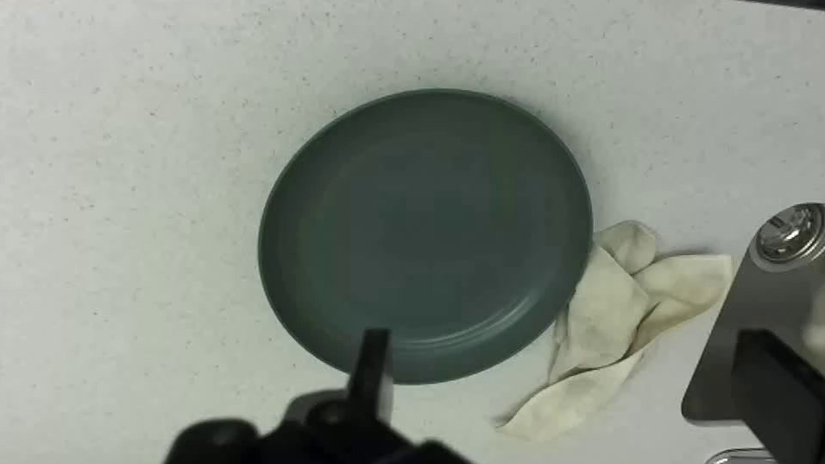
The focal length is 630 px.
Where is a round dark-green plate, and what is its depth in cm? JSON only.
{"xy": [425, 236], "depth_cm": 49.8}
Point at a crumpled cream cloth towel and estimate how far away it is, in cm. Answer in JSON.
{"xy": [606, 320], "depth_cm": 51.5}
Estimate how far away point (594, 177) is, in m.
0.50
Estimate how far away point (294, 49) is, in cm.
41.5
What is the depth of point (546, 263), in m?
0.52
